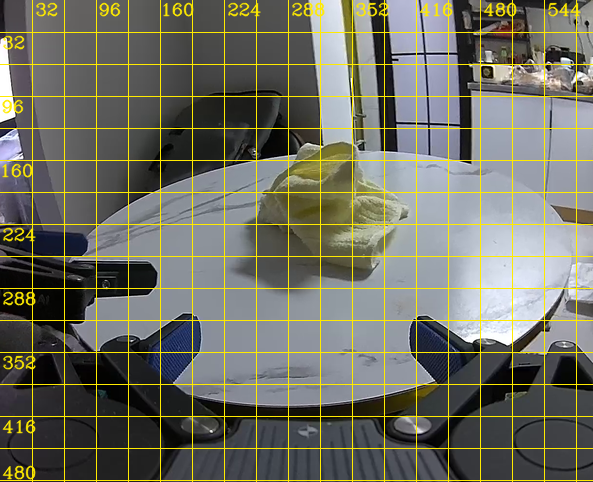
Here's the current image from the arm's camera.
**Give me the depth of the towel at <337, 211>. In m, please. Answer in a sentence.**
Measured from the camera, the towel at <337, 211> is 0.30 m away.

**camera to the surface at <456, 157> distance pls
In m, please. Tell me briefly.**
The surface at <456, 157> sits 2.48 m from the camera.

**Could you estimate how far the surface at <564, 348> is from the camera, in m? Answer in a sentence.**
From the lens, the surface at <564, 348> is about 0.07 m away.

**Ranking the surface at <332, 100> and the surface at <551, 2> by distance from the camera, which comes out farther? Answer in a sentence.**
Ranking the surface at <332, 100> and the surface at <551, 2> by depth, the farther comes out as the surface at <551, 2>.

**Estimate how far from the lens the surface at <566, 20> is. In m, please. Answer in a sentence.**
Looking through the camera, the surface at <566, 20> is about 1.55 m away.

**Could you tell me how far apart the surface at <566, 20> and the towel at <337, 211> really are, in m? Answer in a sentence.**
From the surface at <566, 20> to the towel at <337, 211> it is 2.58 m.

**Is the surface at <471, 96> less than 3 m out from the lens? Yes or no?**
Yes.

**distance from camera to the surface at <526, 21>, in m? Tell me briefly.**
The camera depth at the surface at <526, 21> is 1.67 m.

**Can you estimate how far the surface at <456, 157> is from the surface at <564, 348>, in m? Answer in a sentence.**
The direct distance between the surface at <564, 348> and the surface at <456, 157> works out to 2.74 m.

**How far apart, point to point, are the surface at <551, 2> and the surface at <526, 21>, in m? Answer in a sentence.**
The vector from the surface at <551, 2> to the surface at <526, 21> has a length of 0.25 m.

